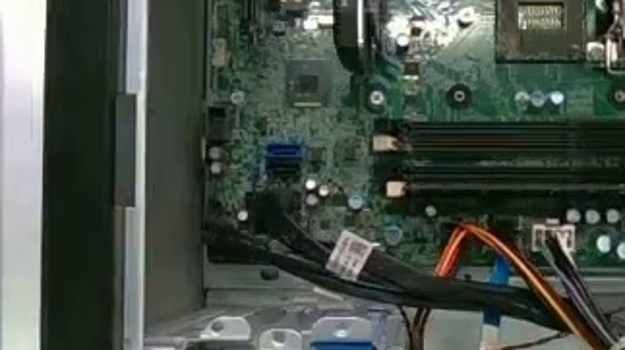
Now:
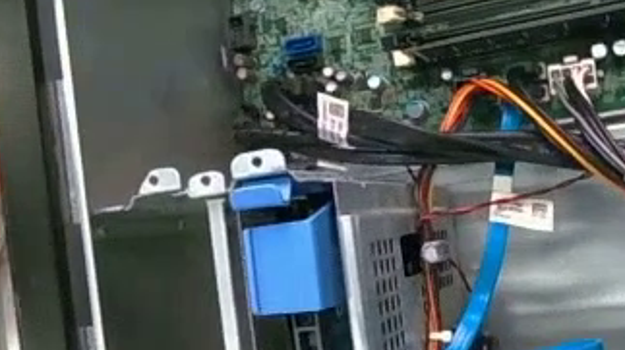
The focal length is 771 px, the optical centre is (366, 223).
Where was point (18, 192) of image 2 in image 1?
[66, 325]
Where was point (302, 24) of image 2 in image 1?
[284, 128]
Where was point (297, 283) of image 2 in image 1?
out of view
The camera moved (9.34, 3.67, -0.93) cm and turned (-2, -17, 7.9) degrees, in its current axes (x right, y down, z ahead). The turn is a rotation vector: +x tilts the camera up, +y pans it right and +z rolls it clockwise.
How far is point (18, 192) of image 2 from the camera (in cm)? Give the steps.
Same point in image 1: (66, 325)
Lens distortion: small
With the camera's turn undone = (66, 325) rotated by (2, 17, -7.9) degrees = (322, 314)
Shift in x = 322 - 18 = 304 px
Pixels from centre = 322 - 366 = -44 px
Depth = (focal length * move right - pixels from centre * move ahead) / shift = (771 * 9.34 - (-44) * (-0.93)) / 304 = (7201.14 - 40.92) / 304 = 7160.22 / 304 = 23.6 cm
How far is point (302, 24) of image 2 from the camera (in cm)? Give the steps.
Same point in image 1: (284, 128)
Lens distortion: small
With the camera's turn undone = (284, 128) rotated by (2, 17, -7.9) degrees = (500, 96)
Shift in x = 500 - 302 = 198 px
Pixels from centre = 500 - 366 = 134 px
Depth = (focal length * move right - pixels from centre * move ahead) / shift = (771 * 9.34 - 134 * (-0.93)) / 198 = (7201.14 - (-124.62)) / 198 = 7325.76 / 198 = 37.0 cm
